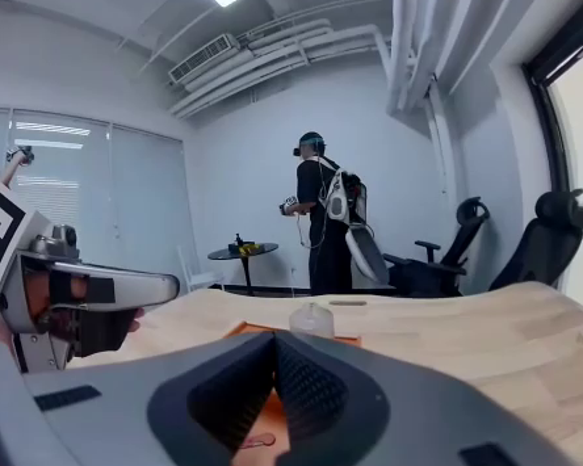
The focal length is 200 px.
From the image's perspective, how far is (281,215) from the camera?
2.29 meters

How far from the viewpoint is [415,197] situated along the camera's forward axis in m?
1.80

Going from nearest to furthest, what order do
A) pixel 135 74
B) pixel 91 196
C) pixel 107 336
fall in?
pixel 107 336 → pixel 91 196 → pixel 135 74

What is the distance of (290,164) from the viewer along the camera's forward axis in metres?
2.19

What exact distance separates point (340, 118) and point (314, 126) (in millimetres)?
299

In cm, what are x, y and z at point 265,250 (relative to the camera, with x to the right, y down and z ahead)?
(-25.2, 17.0, 194.4)

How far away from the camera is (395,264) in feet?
4.43

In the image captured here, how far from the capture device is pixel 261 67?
1.84m

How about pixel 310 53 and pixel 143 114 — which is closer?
pixel 310 53

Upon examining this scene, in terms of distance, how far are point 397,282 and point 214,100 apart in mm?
2833

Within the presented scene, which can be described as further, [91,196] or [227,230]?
[227,230]

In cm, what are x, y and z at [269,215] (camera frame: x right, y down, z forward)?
(-25.4, -20.2, 232.8)

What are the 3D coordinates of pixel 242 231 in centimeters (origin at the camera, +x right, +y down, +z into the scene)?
(-62.1, -1.6, 245.4)

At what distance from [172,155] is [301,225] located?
195.4cm

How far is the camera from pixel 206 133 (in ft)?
8.24

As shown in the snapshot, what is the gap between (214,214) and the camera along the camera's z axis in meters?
2.54

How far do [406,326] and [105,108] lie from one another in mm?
2979

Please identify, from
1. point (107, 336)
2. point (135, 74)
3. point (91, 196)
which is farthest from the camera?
point (135, 74)

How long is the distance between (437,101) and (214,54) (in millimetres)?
2173

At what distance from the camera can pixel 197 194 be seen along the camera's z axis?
2.57 m

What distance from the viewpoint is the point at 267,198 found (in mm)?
2313

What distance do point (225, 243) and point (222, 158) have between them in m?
1.15
